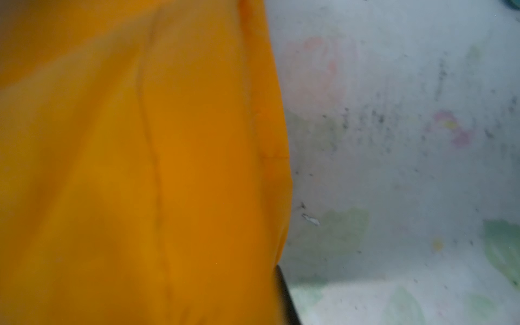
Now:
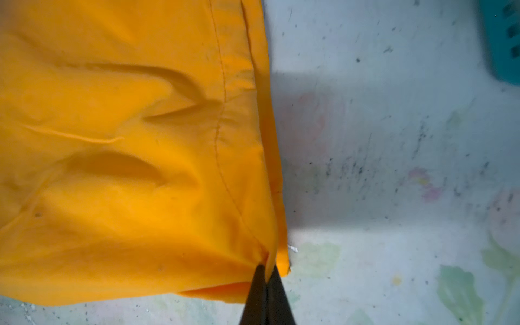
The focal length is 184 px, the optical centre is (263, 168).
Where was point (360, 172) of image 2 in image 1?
[381, 121]
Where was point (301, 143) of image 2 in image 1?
[311, 94]
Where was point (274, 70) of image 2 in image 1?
[272, 15]
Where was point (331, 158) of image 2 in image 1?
[346, 108]
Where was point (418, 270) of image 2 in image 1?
[459, 229]
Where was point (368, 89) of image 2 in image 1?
[379, 28]
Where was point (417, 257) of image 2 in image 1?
[456, 214]
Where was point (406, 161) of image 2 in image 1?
[429, 104]
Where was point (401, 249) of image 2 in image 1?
[437, 206]
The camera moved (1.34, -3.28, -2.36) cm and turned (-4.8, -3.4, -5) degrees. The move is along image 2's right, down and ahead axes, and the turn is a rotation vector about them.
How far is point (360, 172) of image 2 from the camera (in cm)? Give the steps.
In image 1: (381, 121)
Lens distortion: small
With the camera's turn undone = (381, 121) rotated by (4.8, 3.4, 5) degrees = (405, 114)
Parallax in y = 114 - 172 = -58 px
Pixels from centre = 114 - 168 = -54 px
Depth = (focal length * move down - pixels from centre * move ahead) / parallax = (184 * (-3.28) - (-54) * (-2.36)) / (-58) = (-603.52 - 127.44) / (-58) = -730.96 / (-58) = 12.6 cm
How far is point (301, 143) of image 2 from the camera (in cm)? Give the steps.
In image 1: (311, 94)
Lens distortion: small
With the camera's turn undone = (311, 94) rotated by (4.8, 3.4, 5) degrees = (332, 79)
Parallax in y = 79 - 143 = -64 px
Pixels from centre = 79 - 168 = -89 px
Depth = (focal length * move down - pixels from centre * move ahead) / parallax = (184 * (-3.28) - (-89) * (-2.36)) / (-64) = (-603.52 - 210.04) / (-64) = -813.56 / (-64) = 12.7 cm
